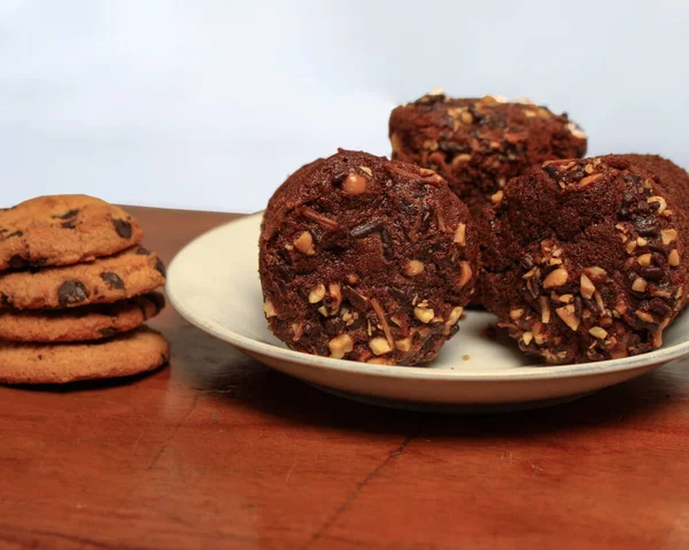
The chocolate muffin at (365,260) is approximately 2.8 inches in width.
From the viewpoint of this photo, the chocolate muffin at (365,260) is 18.8 inches away.
